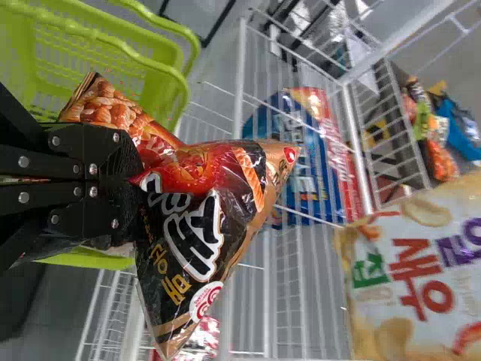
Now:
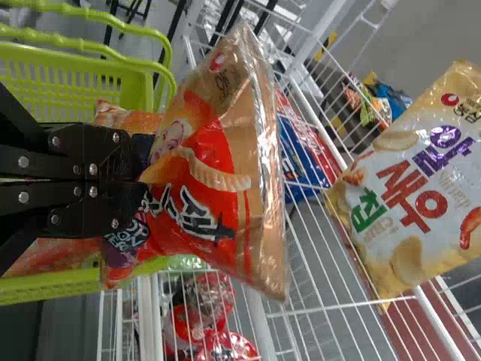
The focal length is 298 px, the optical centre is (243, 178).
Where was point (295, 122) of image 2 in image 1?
[331, 141]
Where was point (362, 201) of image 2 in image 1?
[368, 259]
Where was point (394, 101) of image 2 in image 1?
[455, 122]
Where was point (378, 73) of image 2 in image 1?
[449, 82]
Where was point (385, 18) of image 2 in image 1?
[479, 24]
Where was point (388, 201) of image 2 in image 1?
[394, 272]
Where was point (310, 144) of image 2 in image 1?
[338, 168]
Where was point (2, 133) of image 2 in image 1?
on the gripper
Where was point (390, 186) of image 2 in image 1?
[401, 259]
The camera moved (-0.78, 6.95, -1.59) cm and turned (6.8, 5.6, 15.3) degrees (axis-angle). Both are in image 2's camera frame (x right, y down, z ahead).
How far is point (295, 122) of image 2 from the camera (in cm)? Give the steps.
Match in image 1: (331, 141)
Lens distortion: small
Corrected for the turn = (331, 141) rotated by (-6.8, -5.6, -15.3) degrees = (292, 159)
Parallax in y = 159 - 122 = 37 px
Pixels from centre = 159 - 178 = -19 px
Depth = (focal length * move down - pixels from centre * move ahead) / parallax = (298 * 6.95 - (-19) * (-1.59)) / 37 = (2071.1 - 30.21) / 37 = 2040.89 / 37 = 55.2 cm
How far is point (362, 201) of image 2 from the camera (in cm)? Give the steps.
Match in image 1: (368, 259)
Lens distortion: small
Corrected for the turn = (368, 259) rotated by (-6.8, -5.6, -15.3) degrees = (360, 262)
Parallax in y = 262 - 201 = 61 px
Pixels from centre = 262 - 178 = 84 px
Depth = (focal length * move down - pixels from centre * move ahead) / parallax = (298 * 6.95 - 84 * (-1.59)) / 61 = (2071.1 - (-133.56)) / 61 = 2204.66 / 61 = 36.1 cm
